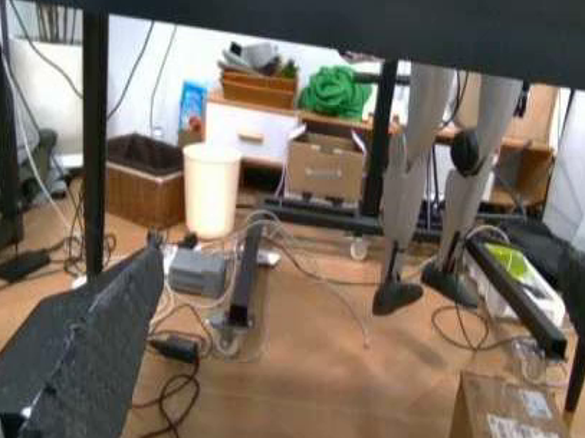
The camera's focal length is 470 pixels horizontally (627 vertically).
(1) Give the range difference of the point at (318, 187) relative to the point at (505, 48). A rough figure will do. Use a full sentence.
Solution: The difference in camera distance, the point at (318, 187) minus the point at (505, 48), is 6 feet.
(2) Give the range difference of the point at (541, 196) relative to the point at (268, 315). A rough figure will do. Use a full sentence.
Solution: The difference in camera distance, the point at (541, 196) minus the point at (268, 315), is 3 feet.
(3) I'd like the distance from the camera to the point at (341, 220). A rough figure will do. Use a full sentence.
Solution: The estimated depth of the point at (341, 220) from the camera is 7 feet.
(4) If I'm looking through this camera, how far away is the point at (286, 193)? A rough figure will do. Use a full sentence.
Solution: The distance between the lens and the point at (286, 193) is 7 feet.
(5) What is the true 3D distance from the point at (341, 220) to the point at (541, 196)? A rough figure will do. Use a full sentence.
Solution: Measured point to point, the point at (341, 220) and the point at (541, 196) are 4 feet apart.
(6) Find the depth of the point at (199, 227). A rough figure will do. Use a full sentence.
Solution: The estimated depth of the point at (199, 227) from the camera is 7 feet.
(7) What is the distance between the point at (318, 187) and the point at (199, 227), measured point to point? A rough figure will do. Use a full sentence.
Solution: The real-world distance between the point at (318, 187) and the point at (199, 227) is approximately 2 feet.
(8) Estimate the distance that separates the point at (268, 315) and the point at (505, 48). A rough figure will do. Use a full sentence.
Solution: The Euclidean distance from the point at (268, 315) to the point at (505, 48) measures 5 feet.
